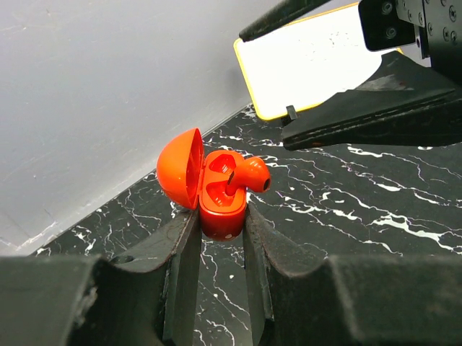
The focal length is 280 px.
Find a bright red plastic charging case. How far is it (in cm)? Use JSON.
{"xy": [193, 180], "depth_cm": 12.3}
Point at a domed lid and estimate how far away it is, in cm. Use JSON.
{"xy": [180, 161], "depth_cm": 11.8}
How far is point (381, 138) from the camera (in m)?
0.127
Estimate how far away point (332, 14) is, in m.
0.586
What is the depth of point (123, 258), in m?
0.077
